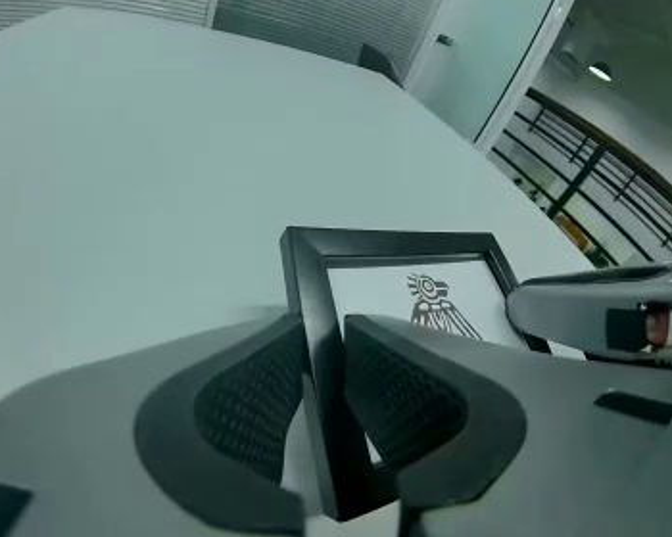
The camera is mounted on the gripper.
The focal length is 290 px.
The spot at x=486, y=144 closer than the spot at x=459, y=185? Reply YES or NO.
NO
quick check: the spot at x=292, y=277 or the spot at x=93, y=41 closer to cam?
the spot at x=292, y=277
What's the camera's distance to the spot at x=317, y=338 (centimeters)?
approximately 11.6 centimeters
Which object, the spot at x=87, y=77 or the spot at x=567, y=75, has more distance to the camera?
the spot at x=567, y=75
